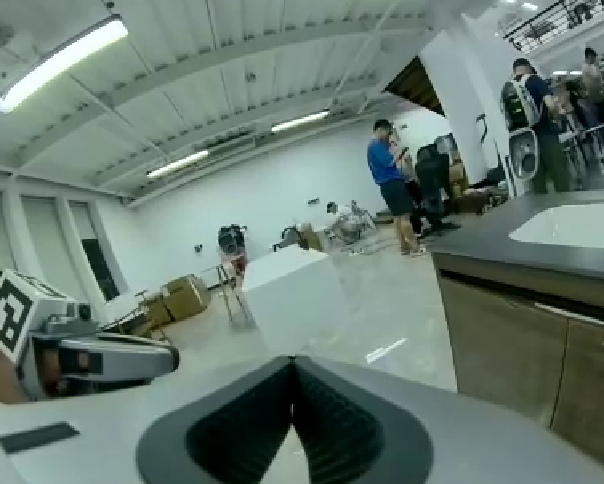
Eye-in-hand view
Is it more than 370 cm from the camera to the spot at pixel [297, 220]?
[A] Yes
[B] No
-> A
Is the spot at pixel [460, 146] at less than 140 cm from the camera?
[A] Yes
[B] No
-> B
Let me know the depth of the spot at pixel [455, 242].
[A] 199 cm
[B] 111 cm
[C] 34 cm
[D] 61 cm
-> D
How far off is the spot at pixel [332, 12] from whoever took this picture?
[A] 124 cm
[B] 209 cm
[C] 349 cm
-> B
